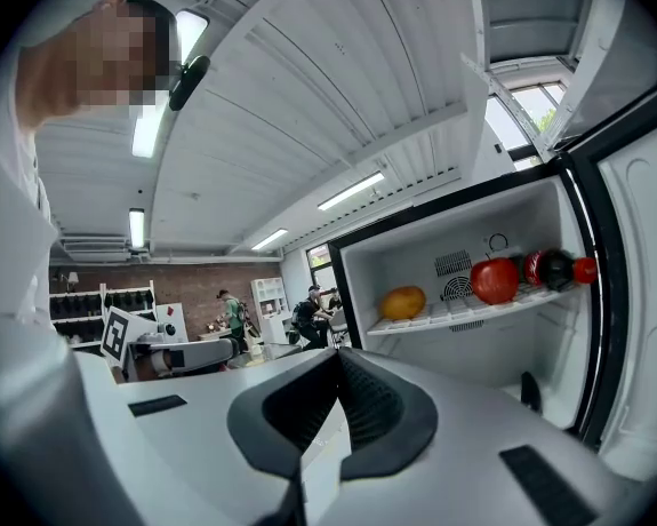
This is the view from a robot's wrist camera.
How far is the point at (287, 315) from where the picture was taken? 492.2cm
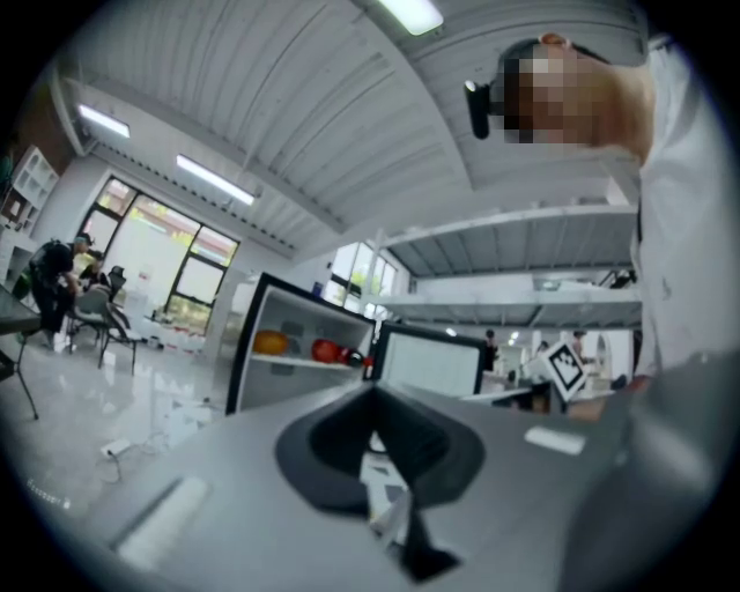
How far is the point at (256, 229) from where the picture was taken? 327.4cm
